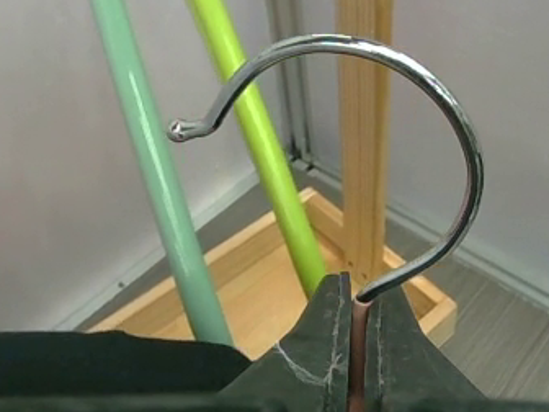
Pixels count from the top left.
the point at <250, 216> range from camera:
0.833 m
distance from camera to the point at <232, 165>:
0.860 m
the point at <358, 121> vs the point at <46, 157> nearer camera:
the point at <358, 121>
the point at <432, 7> observed depth:
0.623 m
